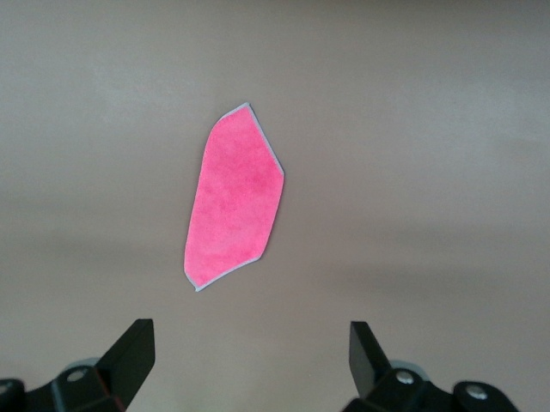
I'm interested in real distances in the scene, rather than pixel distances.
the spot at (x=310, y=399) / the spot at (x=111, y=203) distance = 52 cm
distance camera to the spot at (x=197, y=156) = 55 cm
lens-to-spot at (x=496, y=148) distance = 54 cm
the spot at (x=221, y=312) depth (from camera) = 60 cm
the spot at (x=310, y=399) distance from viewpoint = 63 cm
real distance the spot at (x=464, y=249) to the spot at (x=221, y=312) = 44 cm
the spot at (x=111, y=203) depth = 57 cm
